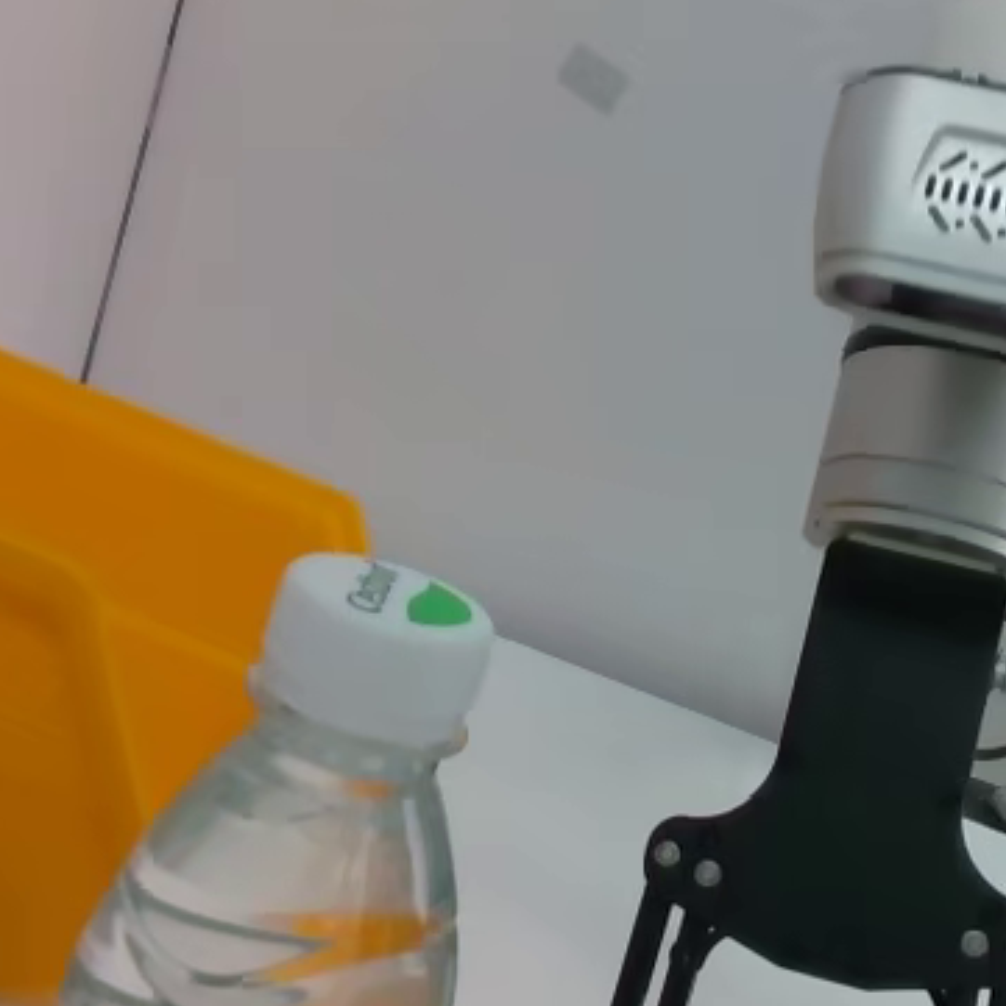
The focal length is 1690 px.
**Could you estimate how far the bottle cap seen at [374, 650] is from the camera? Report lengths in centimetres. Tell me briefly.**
From the viewpoint of this photo, the bottle cap seen at [374, 650] is 23.0 centimetres away.

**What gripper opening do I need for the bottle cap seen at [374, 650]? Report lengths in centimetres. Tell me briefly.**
The estimated width of the bottle cap seen at [374, 650] is 3.0 centimetres.

